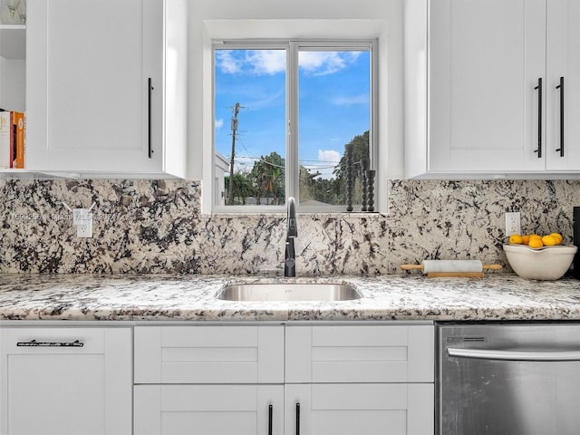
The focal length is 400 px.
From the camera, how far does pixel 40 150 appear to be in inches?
62.8

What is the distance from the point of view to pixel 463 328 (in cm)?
133

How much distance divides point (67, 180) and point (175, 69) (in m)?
0.80

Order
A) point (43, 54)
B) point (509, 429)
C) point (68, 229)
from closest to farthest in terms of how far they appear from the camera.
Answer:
1. point (509, 429)
2. point (43, 54)
3. point (68, 229)

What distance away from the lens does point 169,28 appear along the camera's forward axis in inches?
65.8

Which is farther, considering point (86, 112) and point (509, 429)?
point (86, 112)

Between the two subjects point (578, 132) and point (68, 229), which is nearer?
point (578, 132)

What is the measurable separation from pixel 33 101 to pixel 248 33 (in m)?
1.08

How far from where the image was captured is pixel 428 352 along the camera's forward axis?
1.33 m

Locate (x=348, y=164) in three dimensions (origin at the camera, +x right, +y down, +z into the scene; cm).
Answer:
(33, -30, 221)

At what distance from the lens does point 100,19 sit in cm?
158

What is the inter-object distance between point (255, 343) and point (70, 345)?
613 millimetres

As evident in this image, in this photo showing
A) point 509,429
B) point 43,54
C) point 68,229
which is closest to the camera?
point 509,429

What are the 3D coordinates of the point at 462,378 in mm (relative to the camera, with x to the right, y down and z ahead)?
(574, 535, 1320)

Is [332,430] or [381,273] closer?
[332,430]

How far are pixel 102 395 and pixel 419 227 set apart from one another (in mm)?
1552

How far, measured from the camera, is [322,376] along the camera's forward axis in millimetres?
1329

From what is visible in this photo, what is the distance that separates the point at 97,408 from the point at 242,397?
49cm

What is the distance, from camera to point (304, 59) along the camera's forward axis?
7.28 ft

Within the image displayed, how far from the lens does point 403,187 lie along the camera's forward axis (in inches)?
79.4

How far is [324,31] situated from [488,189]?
118 cm

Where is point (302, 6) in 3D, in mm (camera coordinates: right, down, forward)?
(62, -1062, 2002)

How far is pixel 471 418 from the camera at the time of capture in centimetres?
132
